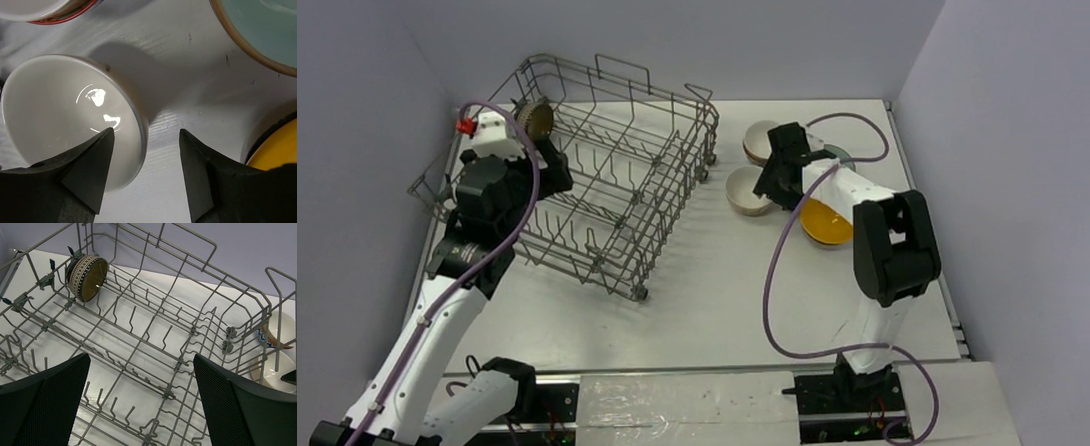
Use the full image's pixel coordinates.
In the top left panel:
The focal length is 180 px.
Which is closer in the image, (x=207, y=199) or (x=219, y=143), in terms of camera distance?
(x=207, y=199)

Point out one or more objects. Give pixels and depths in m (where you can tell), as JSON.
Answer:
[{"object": "orange-yellow bowl", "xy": [275, 151]}, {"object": "pale green bowl", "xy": [264, 28], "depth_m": 0.137}]

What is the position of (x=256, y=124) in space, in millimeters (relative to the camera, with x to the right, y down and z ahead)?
(95, 13, 165)

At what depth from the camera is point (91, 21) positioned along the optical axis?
160mm

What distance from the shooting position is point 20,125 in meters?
0.151

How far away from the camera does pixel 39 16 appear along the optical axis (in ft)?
0.314

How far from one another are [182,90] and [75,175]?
4.65 inches

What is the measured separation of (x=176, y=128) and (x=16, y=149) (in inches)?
5.64

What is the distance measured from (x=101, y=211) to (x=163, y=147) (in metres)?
0.145

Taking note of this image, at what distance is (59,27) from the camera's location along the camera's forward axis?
0.549 feet

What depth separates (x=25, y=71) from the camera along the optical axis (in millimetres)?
126

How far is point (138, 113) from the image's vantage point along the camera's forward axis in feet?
0.386

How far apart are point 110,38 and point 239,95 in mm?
125

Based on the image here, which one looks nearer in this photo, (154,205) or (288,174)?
(288,174)

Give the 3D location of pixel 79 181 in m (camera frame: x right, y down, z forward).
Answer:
(-0.033, 0.032, 0.081)

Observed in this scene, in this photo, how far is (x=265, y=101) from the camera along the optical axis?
0.513ft

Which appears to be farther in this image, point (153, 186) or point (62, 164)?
point (153, 186)

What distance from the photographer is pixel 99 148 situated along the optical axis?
0.355ft
